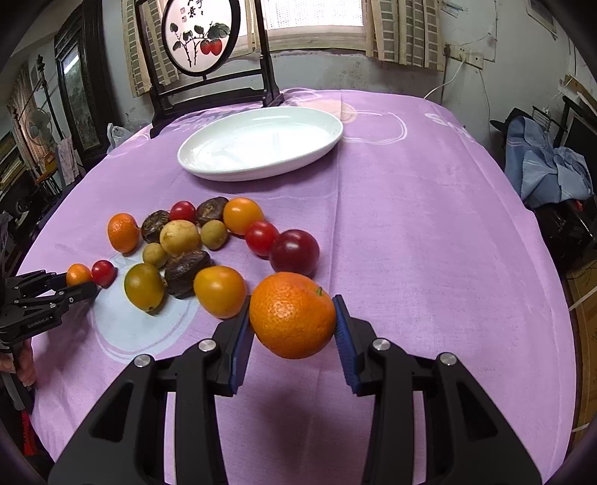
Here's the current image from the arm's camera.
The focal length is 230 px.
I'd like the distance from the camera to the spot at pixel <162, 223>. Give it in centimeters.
22 cm
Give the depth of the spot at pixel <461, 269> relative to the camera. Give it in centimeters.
16 cm
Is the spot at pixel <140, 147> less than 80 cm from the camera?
yes
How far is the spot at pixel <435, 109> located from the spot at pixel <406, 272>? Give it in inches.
19 in
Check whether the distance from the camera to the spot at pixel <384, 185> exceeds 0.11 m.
yes
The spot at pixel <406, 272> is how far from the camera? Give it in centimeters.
17 cm
